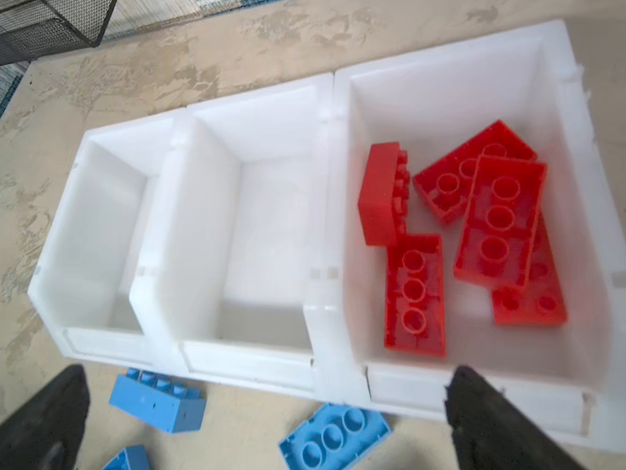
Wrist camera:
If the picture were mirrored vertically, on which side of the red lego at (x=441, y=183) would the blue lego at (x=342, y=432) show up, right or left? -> left
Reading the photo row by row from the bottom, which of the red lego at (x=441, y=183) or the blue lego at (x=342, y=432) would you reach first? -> the blue lego
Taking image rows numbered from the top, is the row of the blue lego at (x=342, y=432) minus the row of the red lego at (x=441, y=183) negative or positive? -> positive
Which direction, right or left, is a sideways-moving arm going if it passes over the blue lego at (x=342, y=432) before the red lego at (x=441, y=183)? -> right
